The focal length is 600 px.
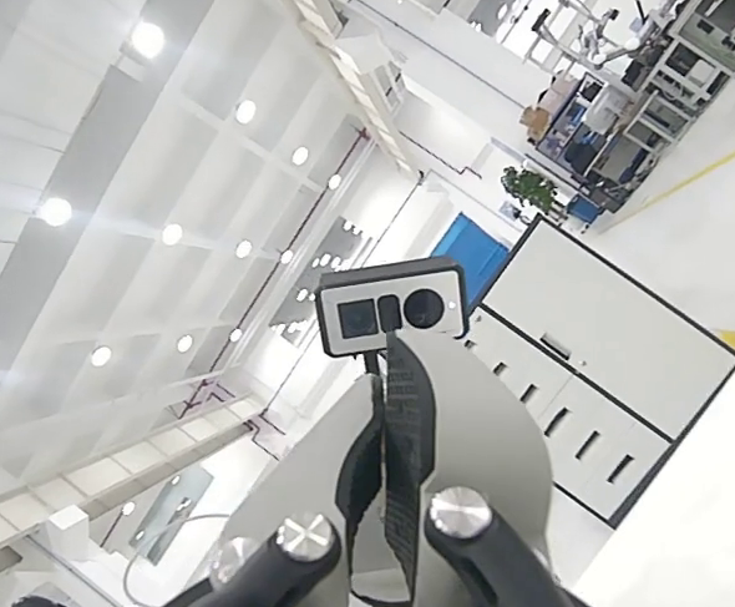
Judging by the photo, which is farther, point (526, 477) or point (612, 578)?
point (612, 578)

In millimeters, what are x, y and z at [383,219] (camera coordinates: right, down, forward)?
(176, -865, 6365)

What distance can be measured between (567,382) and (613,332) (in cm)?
23.2

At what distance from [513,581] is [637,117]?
19.891 ft

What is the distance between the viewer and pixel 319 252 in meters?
6.458

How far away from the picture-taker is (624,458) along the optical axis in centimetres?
209.5

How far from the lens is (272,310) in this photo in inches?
253.68

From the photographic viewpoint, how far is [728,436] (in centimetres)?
41.5

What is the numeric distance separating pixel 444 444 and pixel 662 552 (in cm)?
38.1

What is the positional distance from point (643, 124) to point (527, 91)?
3.824 ft

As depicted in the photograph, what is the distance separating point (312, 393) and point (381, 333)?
236.05 inches

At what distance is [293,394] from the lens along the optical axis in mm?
6201

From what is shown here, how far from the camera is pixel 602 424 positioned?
6.892 ft

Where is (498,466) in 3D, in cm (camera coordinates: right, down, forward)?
(2.2, 2.6, 9.6)

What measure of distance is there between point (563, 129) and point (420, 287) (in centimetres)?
575.1

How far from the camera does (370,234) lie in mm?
6377

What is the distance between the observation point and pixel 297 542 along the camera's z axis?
8.1 cm

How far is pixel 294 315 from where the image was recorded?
6377 millimetres

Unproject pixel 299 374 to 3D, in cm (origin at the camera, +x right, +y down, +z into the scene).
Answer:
(-69.1, 73.3, 620.9)
